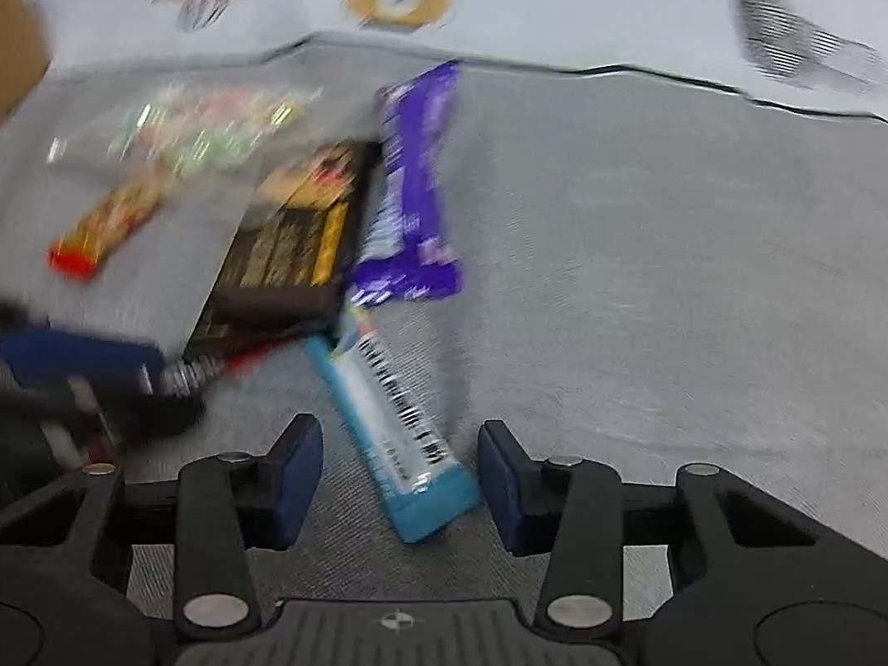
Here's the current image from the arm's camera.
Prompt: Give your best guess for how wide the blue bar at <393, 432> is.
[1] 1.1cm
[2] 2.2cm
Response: [2] 2.2cm

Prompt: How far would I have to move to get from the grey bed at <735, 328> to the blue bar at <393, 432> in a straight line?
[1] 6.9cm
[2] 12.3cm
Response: [2] 12.3cm

